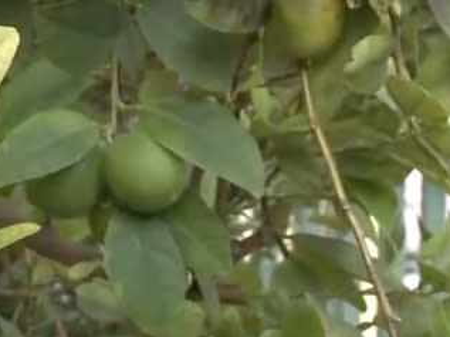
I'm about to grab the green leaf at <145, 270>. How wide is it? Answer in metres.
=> 0.05
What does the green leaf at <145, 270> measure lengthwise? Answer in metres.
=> 0.08
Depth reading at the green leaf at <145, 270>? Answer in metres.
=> 1.25
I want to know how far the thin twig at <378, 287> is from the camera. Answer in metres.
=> 1.17
